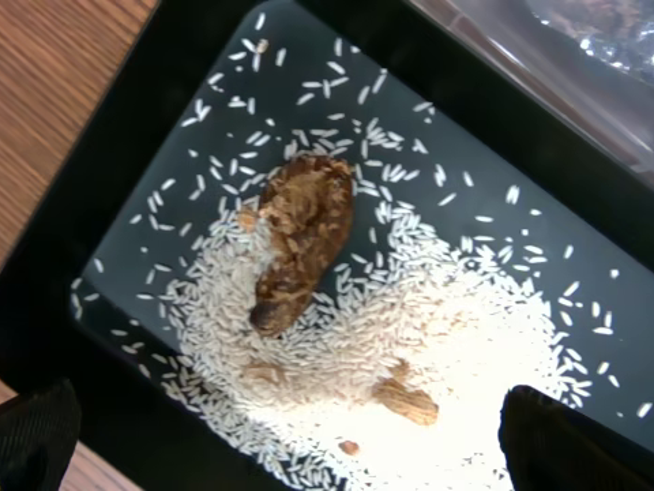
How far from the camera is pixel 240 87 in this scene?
0.170 m

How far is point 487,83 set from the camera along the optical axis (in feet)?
0.444

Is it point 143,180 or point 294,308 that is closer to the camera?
point 294,308

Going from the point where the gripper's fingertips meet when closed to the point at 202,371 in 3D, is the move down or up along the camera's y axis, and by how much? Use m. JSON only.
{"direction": "down", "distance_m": 0.021}

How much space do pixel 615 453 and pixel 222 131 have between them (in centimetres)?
15.4

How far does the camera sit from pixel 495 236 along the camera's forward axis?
174 mm

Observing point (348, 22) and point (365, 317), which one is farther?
point (365, 317)

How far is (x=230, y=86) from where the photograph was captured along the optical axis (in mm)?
170

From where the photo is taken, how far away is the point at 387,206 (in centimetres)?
17.4

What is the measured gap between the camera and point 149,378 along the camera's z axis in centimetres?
19.2

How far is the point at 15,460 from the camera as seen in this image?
7.0cm

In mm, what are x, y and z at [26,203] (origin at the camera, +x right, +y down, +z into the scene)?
(-133, -18, 184)

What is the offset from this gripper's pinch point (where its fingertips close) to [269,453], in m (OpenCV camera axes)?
(-0.017, 0.059, 0.100)

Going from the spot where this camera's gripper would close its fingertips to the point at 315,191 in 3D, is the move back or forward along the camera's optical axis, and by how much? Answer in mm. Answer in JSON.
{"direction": "forward", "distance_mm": 60}

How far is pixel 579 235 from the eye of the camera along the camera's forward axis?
17.3 centimetres

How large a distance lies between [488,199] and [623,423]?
10.5cm

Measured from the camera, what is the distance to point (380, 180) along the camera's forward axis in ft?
0.568

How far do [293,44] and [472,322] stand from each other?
127 millimetres

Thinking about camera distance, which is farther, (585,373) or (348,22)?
(585,373)

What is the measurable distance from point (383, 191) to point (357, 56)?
0.051 metres

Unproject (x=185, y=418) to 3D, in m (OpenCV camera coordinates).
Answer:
(-0.063, 0.077, 0.193)

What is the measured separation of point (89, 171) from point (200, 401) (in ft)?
0.358

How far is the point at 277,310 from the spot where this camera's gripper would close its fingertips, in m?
0.060

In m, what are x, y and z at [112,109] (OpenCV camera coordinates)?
(-0.069, -0.044, 0.137)

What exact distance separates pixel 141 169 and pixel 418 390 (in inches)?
5.67
